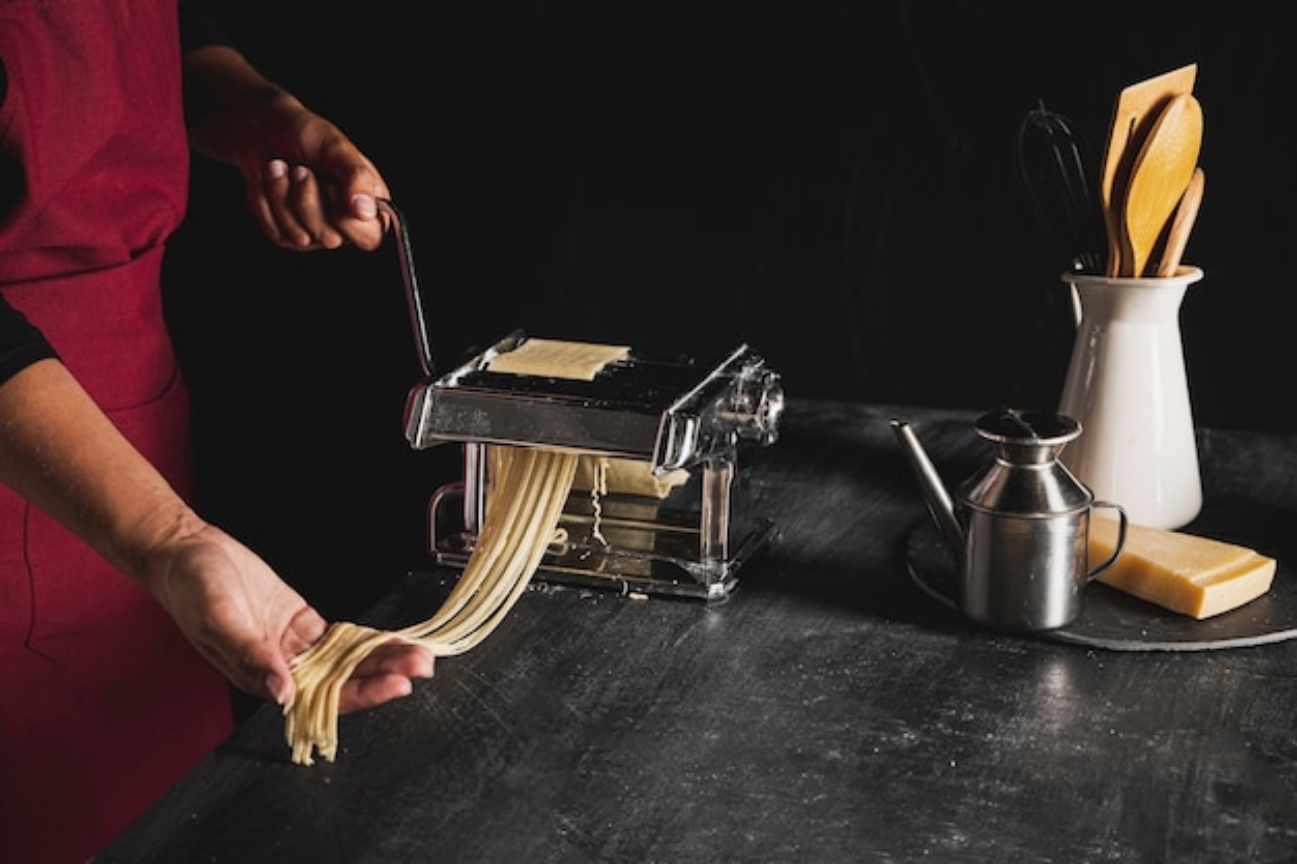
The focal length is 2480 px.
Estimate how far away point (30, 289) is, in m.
2.072
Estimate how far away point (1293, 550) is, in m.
1.977
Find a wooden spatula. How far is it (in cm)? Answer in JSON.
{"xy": [1128, 148], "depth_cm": 192.8}
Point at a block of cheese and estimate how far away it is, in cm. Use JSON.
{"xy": [1179, 568], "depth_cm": 183.9}
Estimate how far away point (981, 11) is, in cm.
244.8
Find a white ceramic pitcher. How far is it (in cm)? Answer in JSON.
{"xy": [1134, 396], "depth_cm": 197.3}
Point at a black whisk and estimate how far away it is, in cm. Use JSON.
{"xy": [1061, 187], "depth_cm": 202.0}
